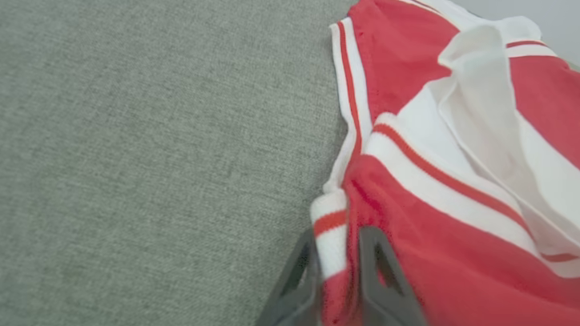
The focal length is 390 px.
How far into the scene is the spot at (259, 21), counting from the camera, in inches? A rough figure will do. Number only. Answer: 9
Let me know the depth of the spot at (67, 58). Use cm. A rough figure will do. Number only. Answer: 16
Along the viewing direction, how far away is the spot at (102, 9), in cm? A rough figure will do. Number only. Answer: 19
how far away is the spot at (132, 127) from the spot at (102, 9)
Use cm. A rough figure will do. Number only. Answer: 7
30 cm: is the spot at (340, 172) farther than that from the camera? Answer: Nope.
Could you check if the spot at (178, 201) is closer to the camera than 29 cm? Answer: Yep.
